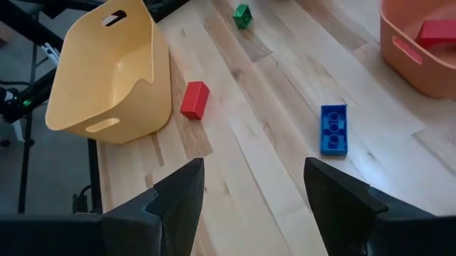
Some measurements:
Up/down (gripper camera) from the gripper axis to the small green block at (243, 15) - up
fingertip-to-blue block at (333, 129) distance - 23.5 cm
